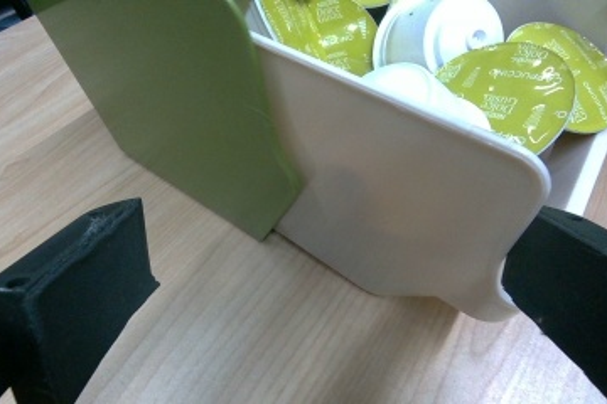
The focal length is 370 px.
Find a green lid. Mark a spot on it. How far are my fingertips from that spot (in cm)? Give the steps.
Where the fingertips would meet: at (322, 226), depth ≈ 11.4 cm
Green lid: at (511, 78), depth ≈ 13.3 cm
Ahead = object depth − fingertip depth = 13.3 − 11.4 = 1.9 cm
Right of the fingertips ≈ 7.1 cm
Down from the fingertips ≈ -5.3 cm
Distance = √(ahead² + right² + down²) = √(1.9² + 7.1² + (-5.3)²) = 9.1 cm
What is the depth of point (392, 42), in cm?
17.0
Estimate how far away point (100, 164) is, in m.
0.236
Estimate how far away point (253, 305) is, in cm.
17.3
